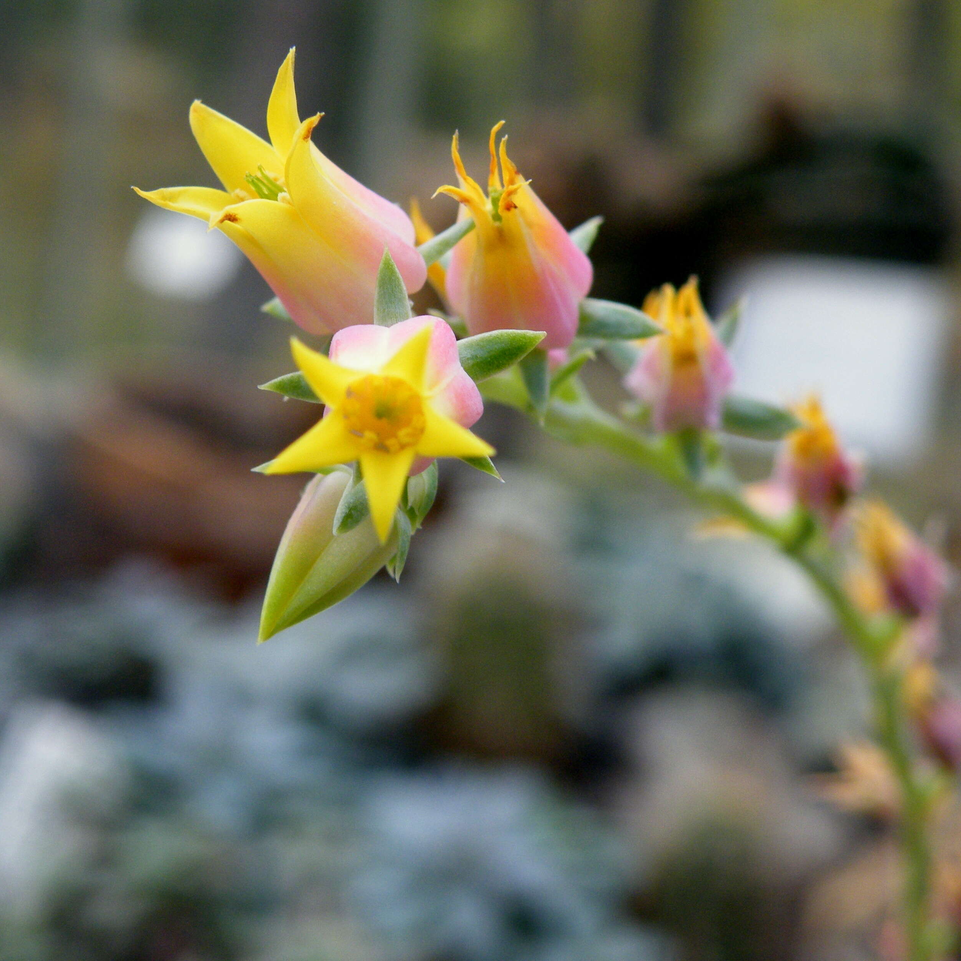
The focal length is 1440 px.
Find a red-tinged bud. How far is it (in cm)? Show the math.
Location: (513, 256)
Opposite edges: (454, 135), (552, 349)
Span in the image = √((552 − 454)² + (349 − 135)²) = 235 px
True span ≈ 1.2 cm
Distance from the camera = focal length × true span ÷ span in the image = 1440 × 1.2 ÷ 235 = 7.4 cm
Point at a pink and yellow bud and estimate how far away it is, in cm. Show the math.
Location: (297, 213)
Opposite edges: (190, 109), (372, 308)
Span in the image = √((372 − 190)² + (308 − 109)²) = 270 px
True span ≈ 1.4 cm
Distance from the camera = focal length × true span ÷ span in the image = 1440 × 1.4 ÷ 270 = 7.5 cm
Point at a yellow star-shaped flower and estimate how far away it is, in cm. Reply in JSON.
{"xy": [377, 425], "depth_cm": 6.5}
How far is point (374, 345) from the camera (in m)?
0.067
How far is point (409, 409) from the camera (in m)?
0.066
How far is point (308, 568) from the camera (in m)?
0.069
